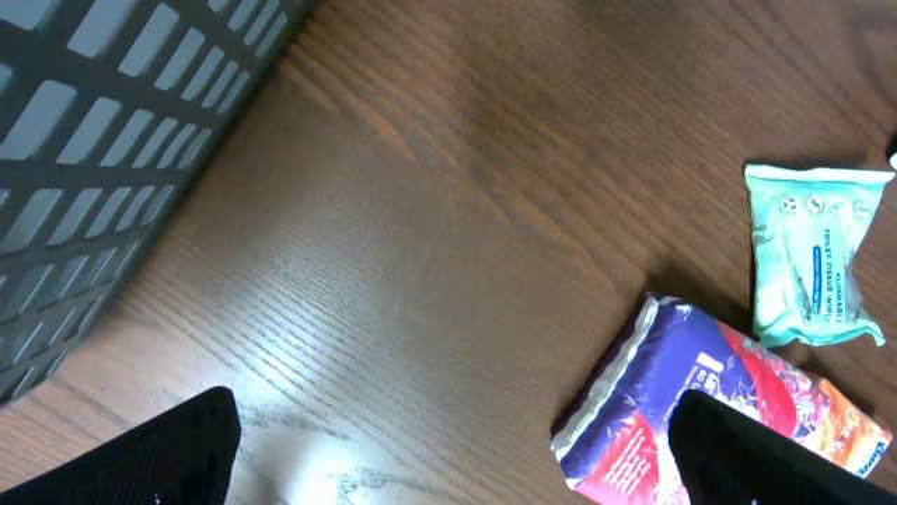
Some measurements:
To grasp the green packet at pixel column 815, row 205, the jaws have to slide right.
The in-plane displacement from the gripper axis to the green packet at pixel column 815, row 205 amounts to 9.3 in to the right and 1.1 in down.
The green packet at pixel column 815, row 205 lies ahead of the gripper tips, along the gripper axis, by 8.1 in.
